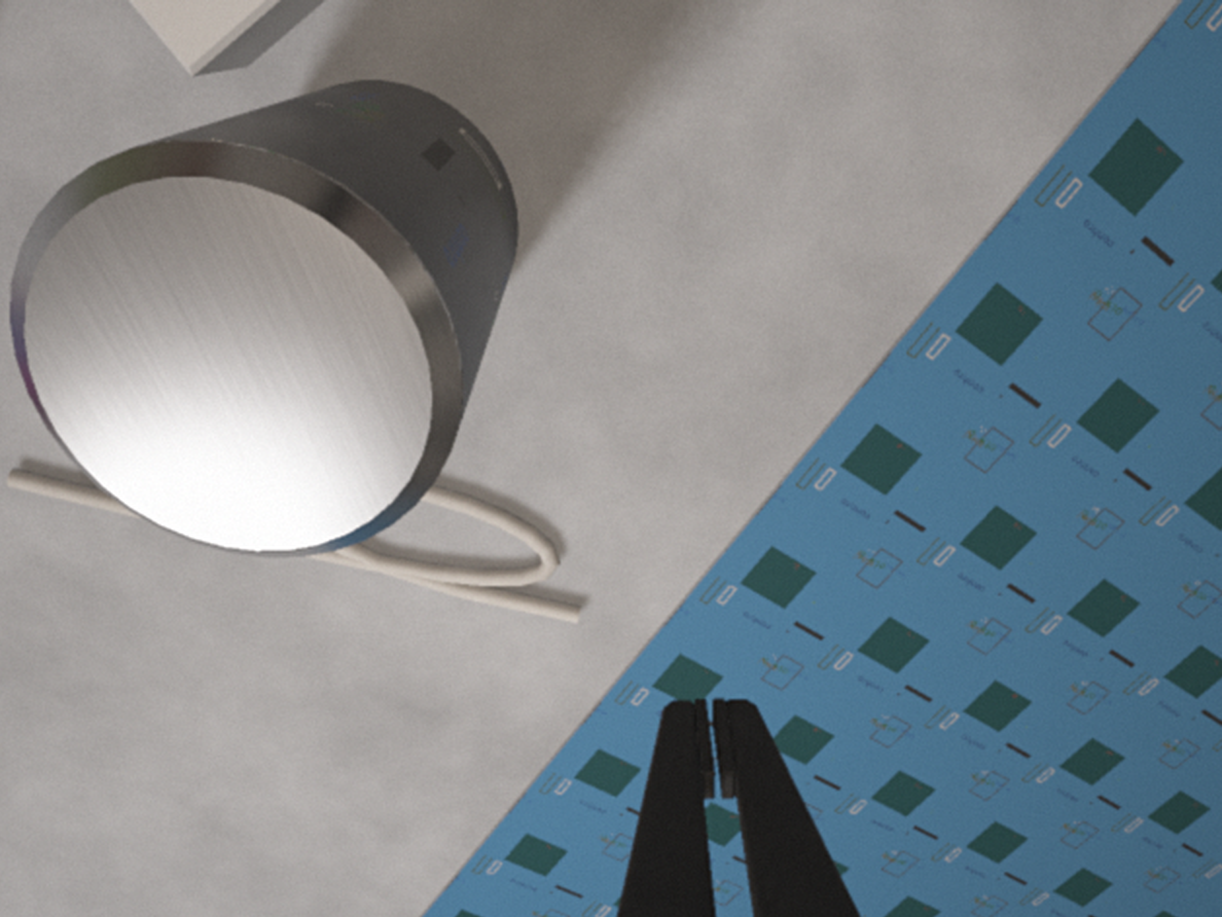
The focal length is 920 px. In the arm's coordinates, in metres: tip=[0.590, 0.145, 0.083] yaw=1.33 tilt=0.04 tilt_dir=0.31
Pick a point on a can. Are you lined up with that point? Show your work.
Can: pixel (271, 316)
Going straight down, the gripper lands at: (652, 345)
Offset right in the image ≈ -0.061 m
Offset up in the image ≈ 0.046 m
Image right, in the arm's axes = (cos(yaw), sin(yaw)) = (cos(1.33), sin(1.33)) = (0.238, 0.971)
Image up, in the arm's axes = (-sin(yaw), cos(yaw)) = (-0.971, 0.238)
Move = offset right * image right + offset up * image up = -0.061 * (0.238, 0.971) + 0.046 * (-0.971, 0.238) = (-0.059, -0.048) m
New position = tip + move = (0.590, 0.145) + (-0.059, -0.048) = (0.531, 0.097) m
Length of the move = sqrt((-0.059)^2 + (-0.048)^2) = 0.076 m
Lined up (within 0.02 m)? 0.076 >= 0.02, so no
